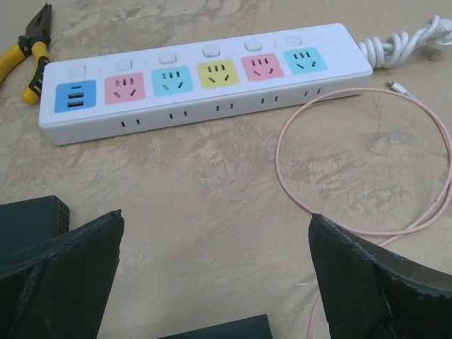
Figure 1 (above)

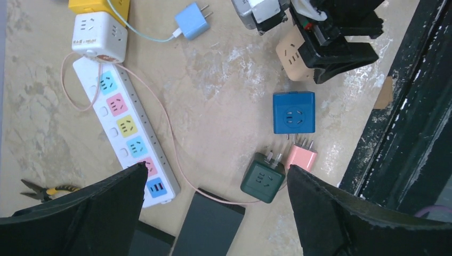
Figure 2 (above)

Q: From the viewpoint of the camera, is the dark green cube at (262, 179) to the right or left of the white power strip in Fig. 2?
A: right
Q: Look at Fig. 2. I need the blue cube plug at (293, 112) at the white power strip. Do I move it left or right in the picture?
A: left
